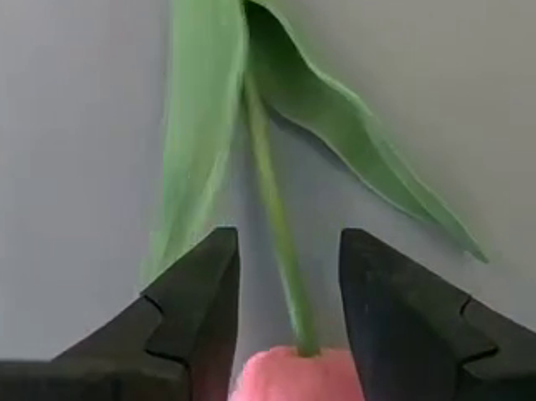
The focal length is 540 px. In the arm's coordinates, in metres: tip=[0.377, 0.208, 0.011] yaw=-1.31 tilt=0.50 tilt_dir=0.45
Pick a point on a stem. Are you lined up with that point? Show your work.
Stem: at (300, 310)
Where the gripper would land: (297, 255)
Error right in the image ≈ 0.000 m
Error up in the image ≈ -0.012 m
Image right, in the arm's axes = (cos(yaw), sin(yaw)) = (cos(-1.31), sin(-1.31)) = (0.258, -0.966)
Image up, in the arm's axes = (-sin(yaw), cos(yaw)) = (0.966, 0.258)
Move = error right · image right + error up · image up = 0.000 · (0.258, -0.966) + (-0.012) · (0.966, 0.258) = (-0.012, -0.003) m
Goal = tip + move = (0.377, 0.208) + (-0.012, -0.003) = (0.365, 0.205) m
Distance to move = √((-0.012)² + (-0.003)²) = 0.012 m
Lined up (within 0.02 m)? 0.012 < 0.02, so yes
